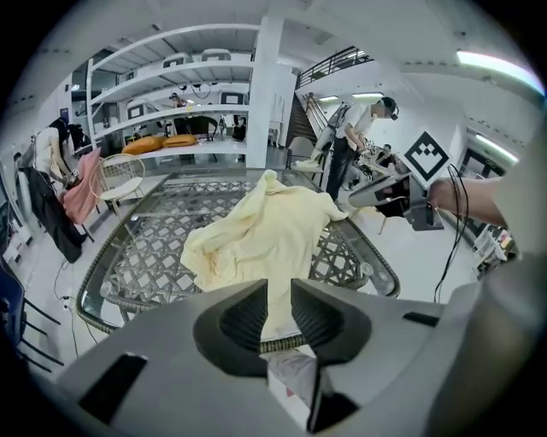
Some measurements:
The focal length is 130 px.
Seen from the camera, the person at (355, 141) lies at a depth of 110.7 centimeters.
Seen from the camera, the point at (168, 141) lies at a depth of 103.0 centimeters.
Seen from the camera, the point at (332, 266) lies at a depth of 22.9 centimeters.
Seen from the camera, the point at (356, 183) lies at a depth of 236.4 centimeters.
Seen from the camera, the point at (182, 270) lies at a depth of 17.9 centimeters.
